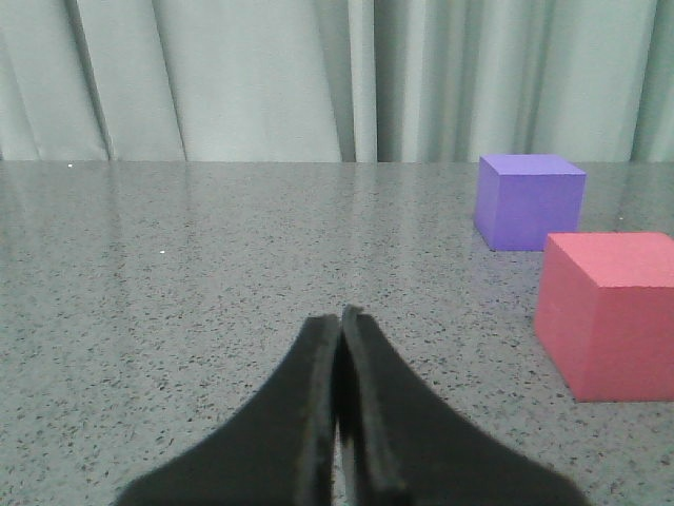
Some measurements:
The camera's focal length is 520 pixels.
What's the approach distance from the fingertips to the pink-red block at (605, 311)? about 3.8 inches
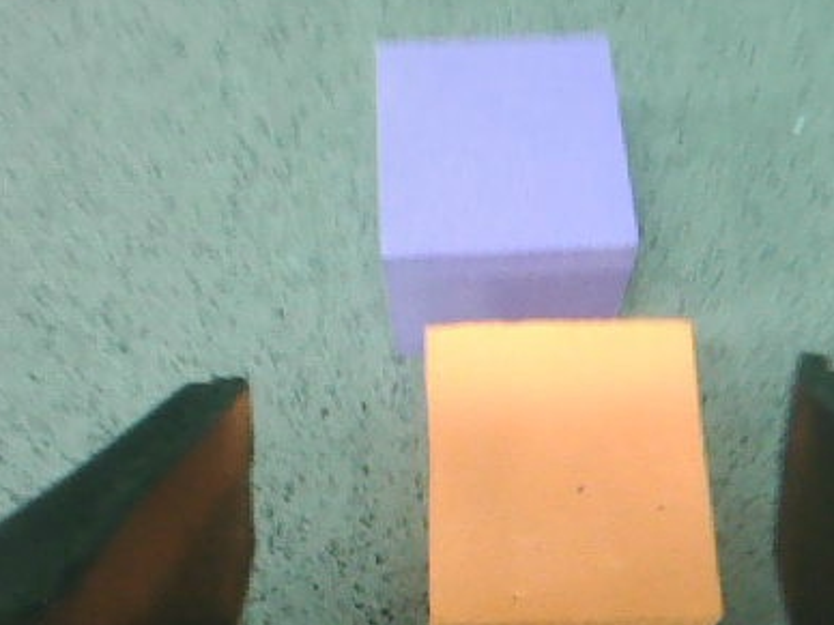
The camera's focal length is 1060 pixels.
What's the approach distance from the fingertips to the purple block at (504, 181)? about 5.4 inches
